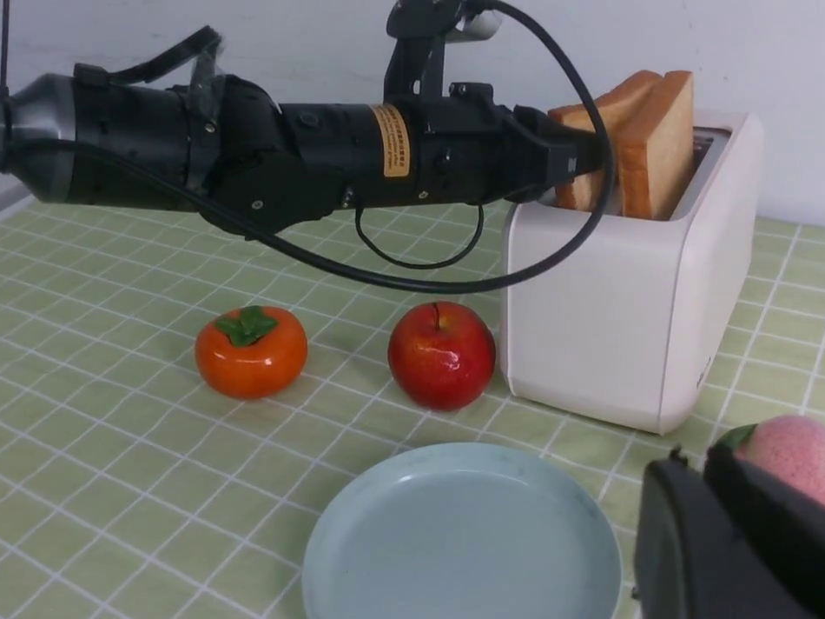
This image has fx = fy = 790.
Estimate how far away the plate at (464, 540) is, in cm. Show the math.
Real span: about 18.4 cm
Edge pixels: (312, 534), (613, 534)
Span in the image = 613 - 312 = 301 px
Distance from the camera = focal length * real span / span in the image = 790 * 18.4 / 301 = 48.3 cm
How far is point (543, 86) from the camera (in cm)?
81.7
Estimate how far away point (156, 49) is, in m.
1.035
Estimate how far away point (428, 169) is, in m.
0.415
